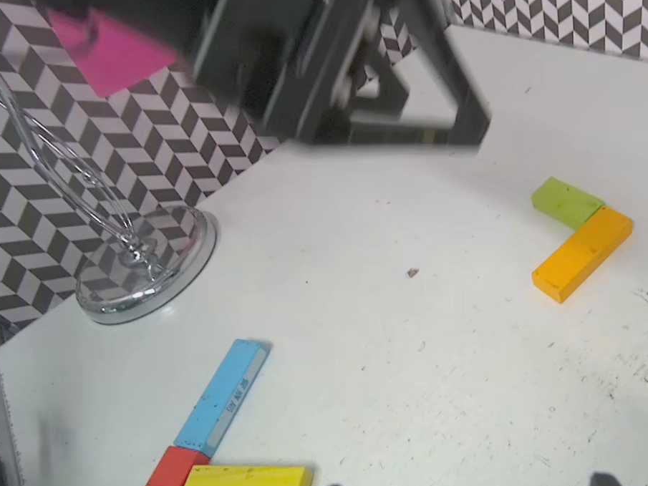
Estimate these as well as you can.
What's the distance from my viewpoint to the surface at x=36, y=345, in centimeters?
55.2
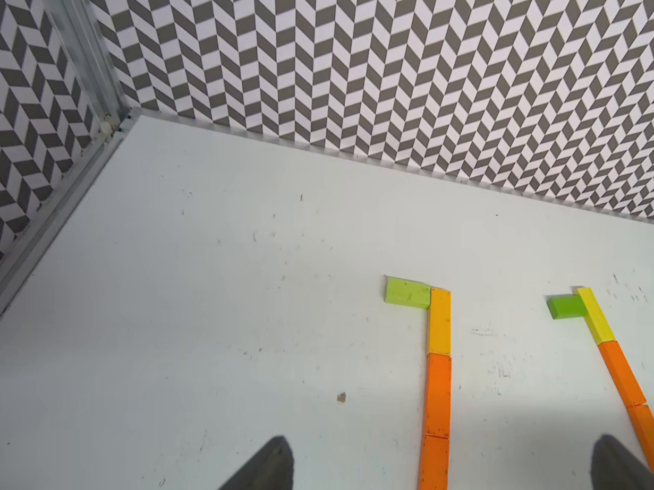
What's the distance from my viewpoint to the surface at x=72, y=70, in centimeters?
55.5
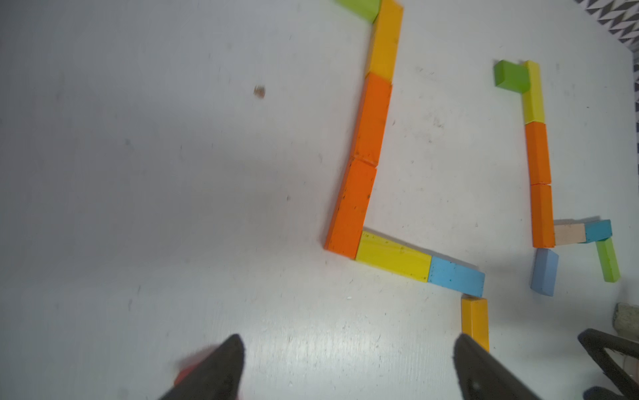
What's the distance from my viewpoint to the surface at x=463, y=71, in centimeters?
31.6
